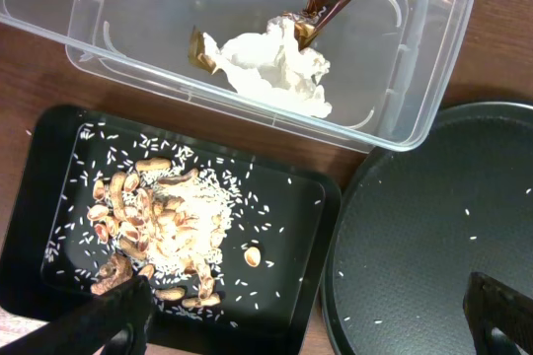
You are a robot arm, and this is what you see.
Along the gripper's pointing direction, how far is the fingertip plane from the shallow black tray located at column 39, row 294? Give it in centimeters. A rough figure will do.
approx. 15 centimeters
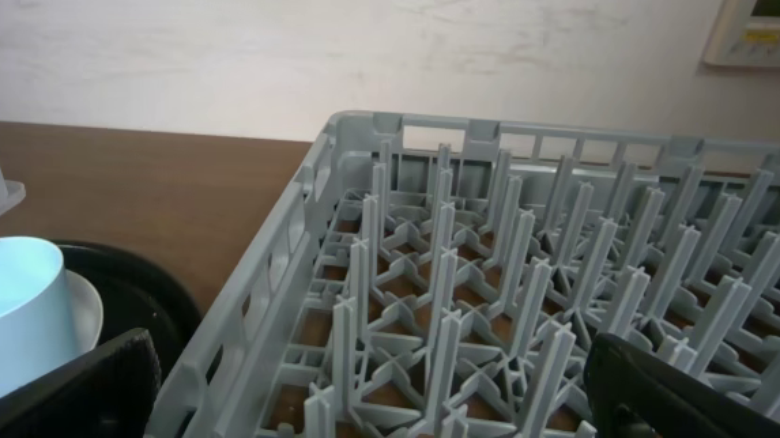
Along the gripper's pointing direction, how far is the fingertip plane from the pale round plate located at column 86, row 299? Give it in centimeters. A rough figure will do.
approx. 18 centimeters
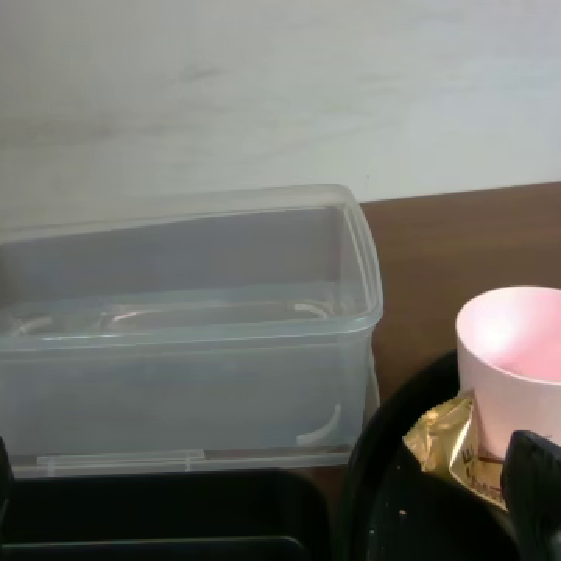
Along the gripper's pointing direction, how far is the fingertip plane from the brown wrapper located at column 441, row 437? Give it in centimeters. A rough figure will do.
approx. 11 centimeters
